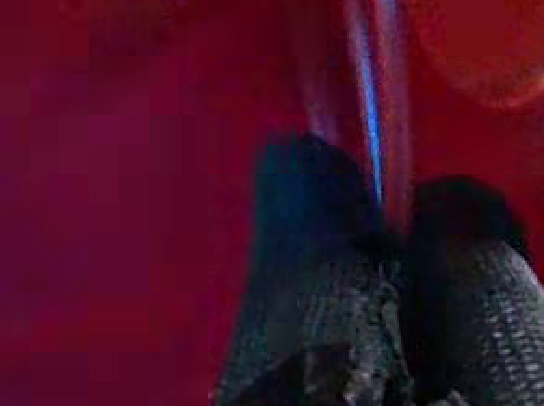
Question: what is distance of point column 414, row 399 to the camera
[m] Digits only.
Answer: 0.062

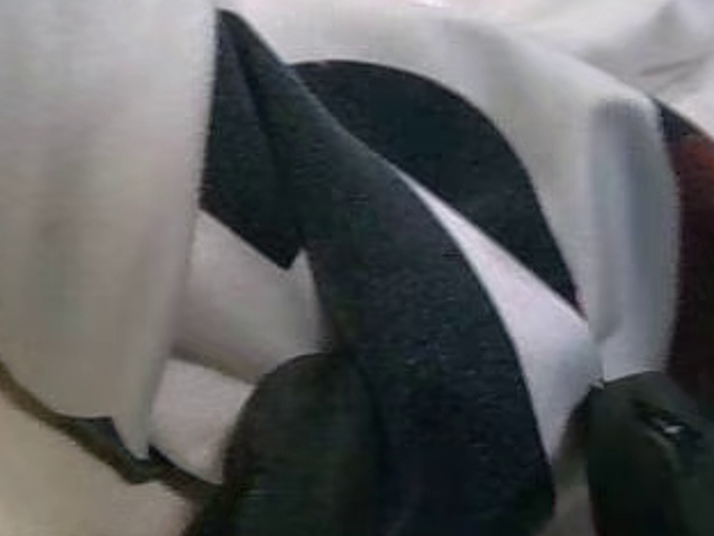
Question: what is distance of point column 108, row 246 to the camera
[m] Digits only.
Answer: 0.094

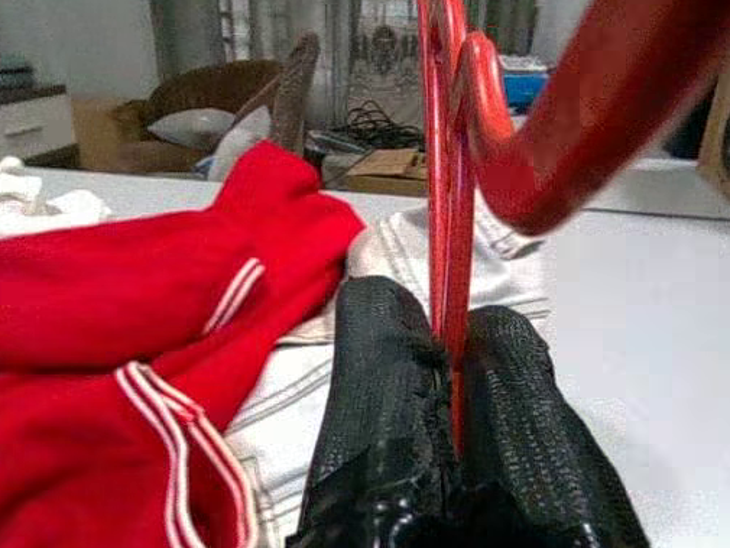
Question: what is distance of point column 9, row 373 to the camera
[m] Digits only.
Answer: 0.278

